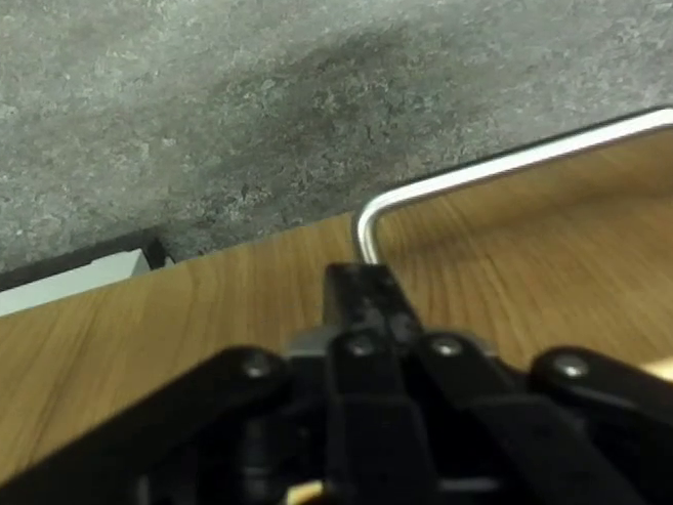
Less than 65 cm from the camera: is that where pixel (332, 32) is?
No.
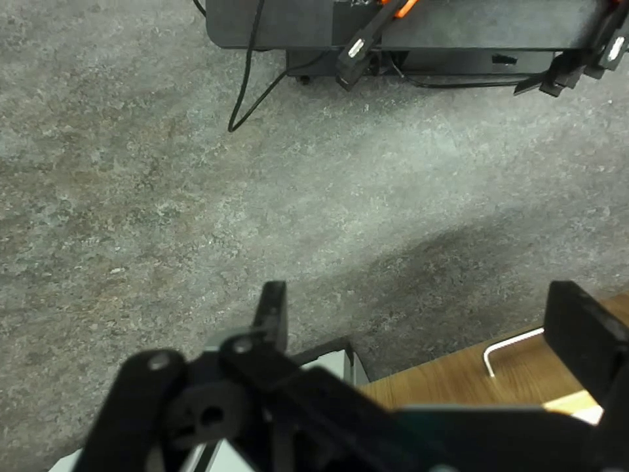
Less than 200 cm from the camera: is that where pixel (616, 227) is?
Yes.
